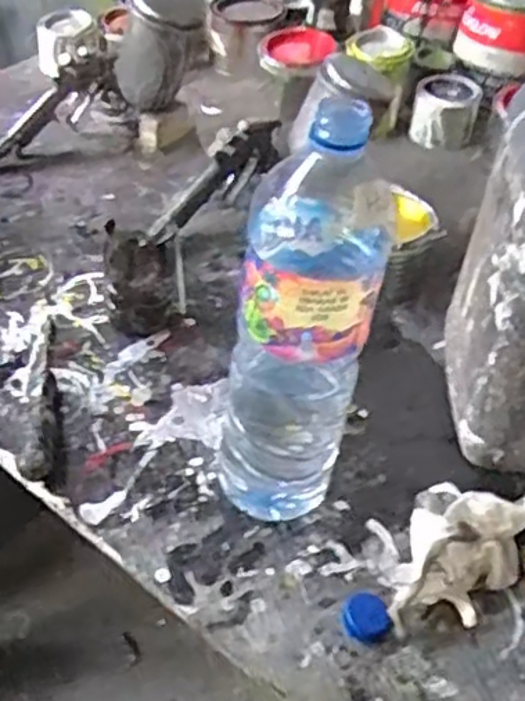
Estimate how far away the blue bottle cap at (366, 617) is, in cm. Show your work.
Edge pixels: (340, 620), (392, 620)
True span: about 3.5 cm
Span in the image = 392 - 340 = 52 px
Focal length: about 840 px
Distance = focal length * true span / span in the image = 840 * 3.5 / 52 = 56.5 cm
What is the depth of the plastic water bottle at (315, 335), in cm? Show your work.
Edge pixels: (337, 97), (281, 521)
True span: about 28.2 cm
Span in the image = sqrt((337 - 281)^2 + (521 - 97)^2) = 428 px
Distance = focal length * true span / span in the image = 840 * 28.2 / 428 = 55.3 cm
